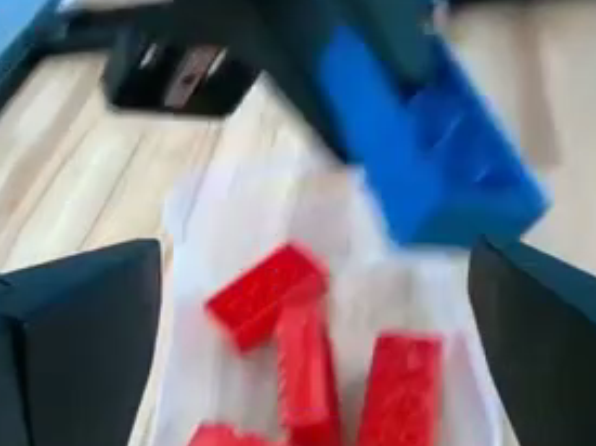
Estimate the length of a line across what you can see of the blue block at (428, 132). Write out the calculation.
Real size ≈ 3.3 cm
Edges: (366, 174), (480, 99)
Size in the image = √((480 − 366)² + (174 − 99)²) = 136 px
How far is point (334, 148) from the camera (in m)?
0.192
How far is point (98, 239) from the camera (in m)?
0.497
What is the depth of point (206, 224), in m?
0.480
